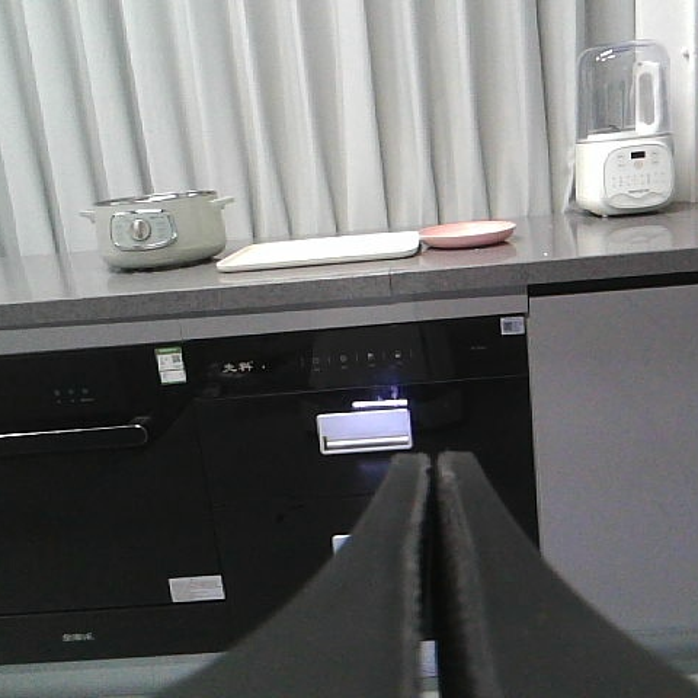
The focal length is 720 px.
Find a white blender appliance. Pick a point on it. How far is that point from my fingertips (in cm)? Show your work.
Where the fingertips would meet: at (435, 506), depth ≈ 12.0 cm
White blender appliance: at (624, 159), depth ≈ 154.1 cm
Ahead = object depth - fingertip depth = 154.1 - 12.0 = 142.1 cm
Right of the fingertips ≈ 40.3 cm
Down from the fingertips ≈ -38.8 cm
Straight-line distance = sqrt(ahead^2 + right^2 + down^2) = sqrt(142.1^2 + 40.3^2 + (-38.8)^2) = 152.7 cm
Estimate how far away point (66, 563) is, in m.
1.344
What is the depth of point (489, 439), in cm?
127.4
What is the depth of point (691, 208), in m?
1.622
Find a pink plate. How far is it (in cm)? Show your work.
Location: (474, 233)
Opposite edges: (421, 238), (512, 231)
Apparent span = sqrt((512 - 421)^2 + (238 - 231)^2) = 91 px
Real span ≈ 17.3 cm
Depth = focal length * real span / apparent span = 720 * 17.3 / 91 = 136.9 cm
